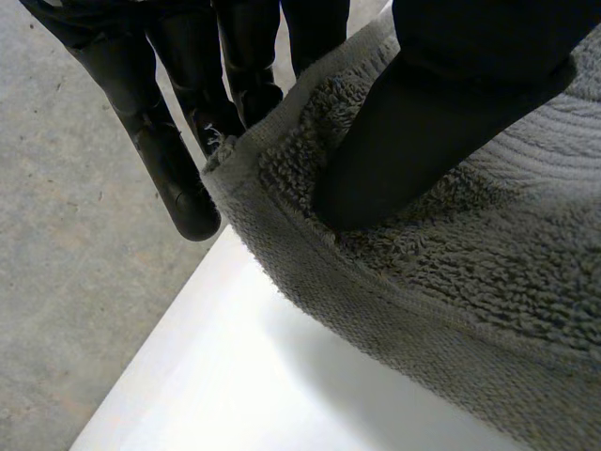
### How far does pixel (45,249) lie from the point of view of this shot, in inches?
17.0

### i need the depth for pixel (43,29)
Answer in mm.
423

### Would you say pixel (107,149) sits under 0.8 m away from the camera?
Yes

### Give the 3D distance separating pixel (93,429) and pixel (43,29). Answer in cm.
46.9

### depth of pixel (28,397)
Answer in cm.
43.3

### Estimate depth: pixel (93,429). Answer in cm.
42.6

